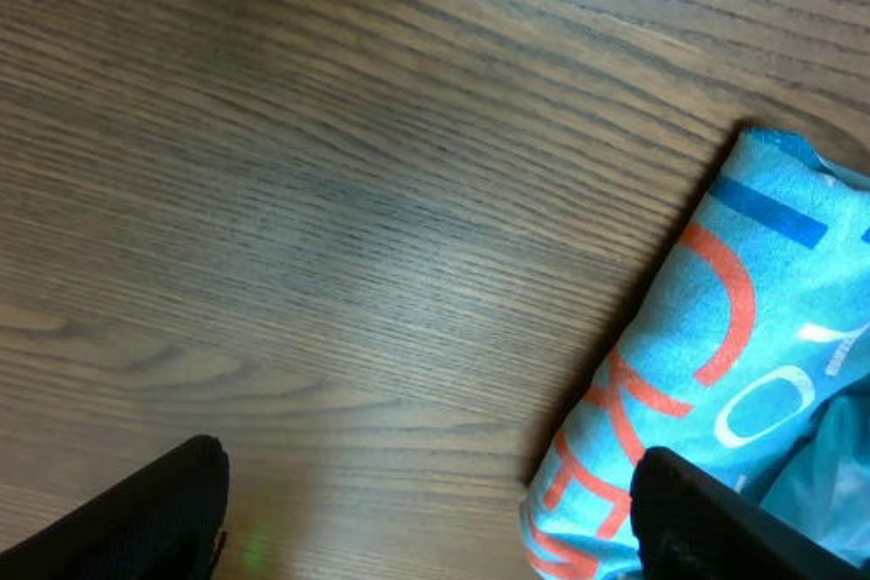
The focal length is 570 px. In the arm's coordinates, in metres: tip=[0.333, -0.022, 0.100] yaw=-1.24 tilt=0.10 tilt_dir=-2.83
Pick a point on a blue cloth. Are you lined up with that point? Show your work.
Blue cloth: at (817, 303)
Going straight down, the gripper lands at: (432, 196)
Gap right in the picture ≈ 0.120 m
Gap up in the picture ≈ -0.021 m
Picture right, in the arm's axes = (cos(yaw), sin(yaw)) = (cos(-1.24), sin(-1.24)) = (0.325, -0.946)
Picture up, in the arm's axes = (-sin(yaw), cos(yaw)) = (0.946, 0.325)
Move = gap right × picture right + gap up × picture up = 0.120 × (0.325, -0.946) + (-0.021) × (0.946, 0.325) = (0.019, -0.120) m
Goal = tip + move = (0.333, -0.022) + (0.019, -0.120) = (0.352, -0.142) m
Distance to move = √(0.019² + (-0.120)²) = 0.121 m
Lined up (within 0.02 m)? 0.121 ≥ 0.02, so no
